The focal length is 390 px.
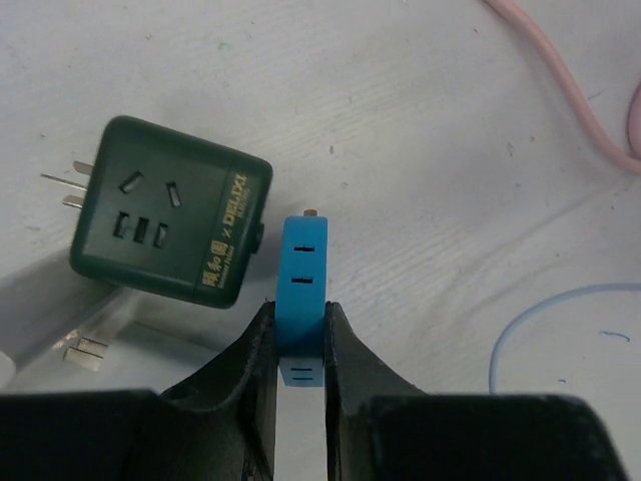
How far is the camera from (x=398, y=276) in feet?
0.68

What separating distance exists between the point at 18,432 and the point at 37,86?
0.19 metres

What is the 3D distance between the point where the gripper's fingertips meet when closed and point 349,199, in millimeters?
72

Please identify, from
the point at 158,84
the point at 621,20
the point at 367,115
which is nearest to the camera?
the point at 158,84

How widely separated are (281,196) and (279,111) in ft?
0.14

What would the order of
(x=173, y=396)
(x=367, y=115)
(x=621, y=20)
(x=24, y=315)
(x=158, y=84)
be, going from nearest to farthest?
(x=173, y=396)
(x=24, y=315)
(x=158, y=84)
(x=367, y=115)
(x=621, y=20)

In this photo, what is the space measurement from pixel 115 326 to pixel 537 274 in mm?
226

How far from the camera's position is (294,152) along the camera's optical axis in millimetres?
192

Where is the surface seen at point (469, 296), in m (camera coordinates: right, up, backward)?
(0.079, -0.029, -0.216)

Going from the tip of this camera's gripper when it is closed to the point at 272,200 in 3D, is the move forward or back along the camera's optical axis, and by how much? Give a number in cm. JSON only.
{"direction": "forward", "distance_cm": 4.3}

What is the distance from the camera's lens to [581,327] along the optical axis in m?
0.23

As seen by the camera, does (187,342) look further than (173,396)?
Yes

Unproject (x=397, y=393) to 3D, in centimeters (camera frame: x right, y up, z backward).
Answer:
(1.3, -2.7, -7.0)

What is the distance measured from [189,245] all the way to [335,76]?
0.12 meters

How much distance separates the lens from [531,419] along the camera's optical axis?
0.03m

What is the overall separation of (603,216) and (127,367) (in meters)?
0.26

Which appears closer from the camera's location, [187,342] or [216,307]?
[216,307]

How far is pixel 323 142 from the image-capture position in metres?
0.19

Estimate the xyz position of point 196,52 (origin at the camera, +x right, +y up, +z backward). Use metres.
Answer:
(-0.060, 0.089, -0.180)

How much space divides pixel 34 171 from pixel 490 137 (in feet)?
0.73

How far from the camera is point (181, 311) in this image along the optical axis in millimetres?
186

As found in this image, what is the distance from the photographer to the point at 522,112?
0.706ft

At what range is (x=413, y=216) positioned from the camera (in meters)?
0.21

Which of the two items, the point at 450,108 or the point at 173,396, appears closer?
the point at 173,396

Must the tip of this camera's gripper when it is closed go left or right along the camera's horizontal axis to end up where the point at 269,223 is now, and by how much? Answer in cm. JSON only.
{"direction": "left", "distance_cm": 2.0}

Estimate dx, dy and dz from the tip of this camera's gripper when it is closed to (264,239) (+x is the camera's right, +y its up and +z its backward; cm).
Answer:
(-2.2, 2.6, -4.4)

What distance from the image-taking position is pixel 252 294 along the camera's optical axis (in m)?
0.19
